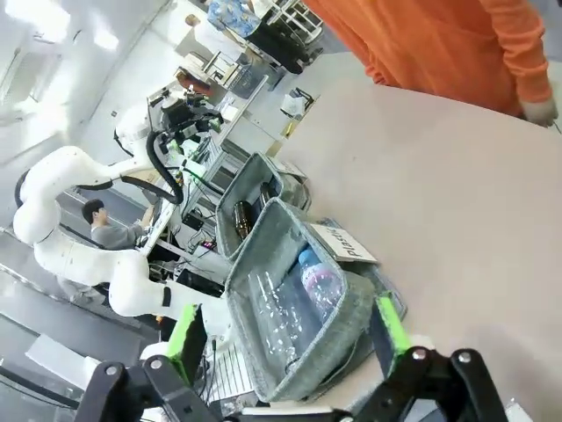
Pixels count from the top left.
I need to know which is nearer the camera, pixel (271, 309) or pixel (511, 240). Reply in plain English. Pixel (511, 240), by the look of it.
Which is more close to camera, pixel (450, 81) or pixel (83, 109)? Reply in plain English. That would be pixel (450, 81).
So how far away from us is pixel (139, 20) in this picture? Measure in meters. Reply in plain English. Close to 3.98 m.
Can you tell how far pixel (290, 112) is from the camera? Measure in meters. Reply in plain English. Around 3.04 m.
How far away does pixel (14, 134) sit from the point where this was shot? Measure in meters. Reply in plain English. Somewhere near 2.42 m.
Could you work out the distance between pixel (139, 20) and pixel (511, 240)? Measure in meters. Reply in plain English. Roughly 5.45 m.
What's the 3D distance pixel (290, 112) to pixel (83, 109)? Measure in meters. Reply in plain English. About 3.41 m.
